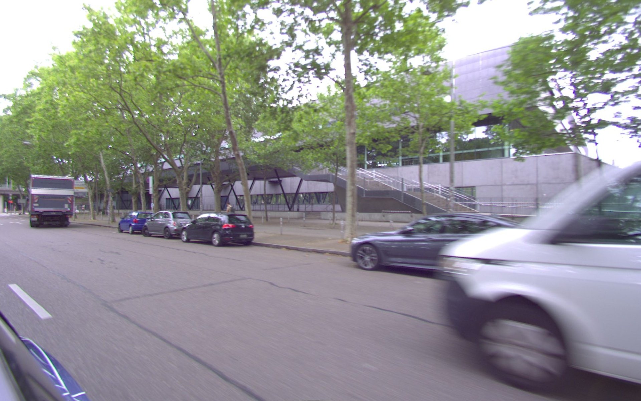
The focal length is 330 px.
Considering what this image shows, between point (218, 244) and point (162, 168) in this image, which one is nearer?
point (218, 244)

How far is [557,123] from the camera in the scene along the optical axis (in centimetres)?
1663

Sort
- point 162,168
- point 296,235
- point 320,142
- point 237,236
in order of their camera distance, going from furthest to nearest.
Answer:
point 162,168 > point 320,142 > point 296,235 > point 237,236

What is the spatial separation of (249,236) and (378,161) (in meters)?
11.4

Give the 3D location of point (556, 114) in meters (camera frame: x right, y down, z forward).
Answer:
(9.78, -3.36, 13.51)

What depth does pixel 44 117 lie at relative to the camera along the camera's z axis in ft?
100

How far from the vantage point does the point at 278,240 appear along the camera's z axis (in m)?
15.5

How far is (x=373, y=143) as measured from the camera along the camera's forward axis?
20.1 m

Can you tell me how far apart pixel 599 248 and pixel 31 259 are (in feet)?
41.4

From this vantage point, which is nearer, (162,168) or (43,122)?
(43,122)

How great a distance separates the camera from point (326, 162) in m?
27.3

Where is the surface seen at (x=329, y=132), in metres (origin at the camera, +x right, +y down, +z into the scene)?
(0.84, -3.99, 20.45)

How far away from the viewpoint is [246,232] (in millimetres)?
14107

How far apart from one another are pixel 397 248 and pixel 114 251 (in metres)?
9.66

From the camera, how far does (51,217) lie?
24.8m

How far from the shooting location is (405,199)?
2625 centimetres

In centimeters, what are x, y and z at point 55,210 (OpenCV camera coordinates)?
(-1913, 80, 2453)

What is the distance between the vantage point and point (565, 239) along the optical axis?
2607mm

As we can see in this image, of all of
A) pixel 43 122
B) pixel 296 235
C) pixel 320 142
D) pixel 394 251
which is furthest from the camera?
pixel 43 122

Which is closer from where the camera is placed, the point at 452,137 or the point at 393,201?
the point at 452,137

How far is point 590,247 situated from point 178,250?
39.6ft

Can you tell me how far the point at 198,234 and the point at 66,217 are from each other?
1690cm

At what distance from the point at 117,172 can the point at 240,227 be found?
144ft
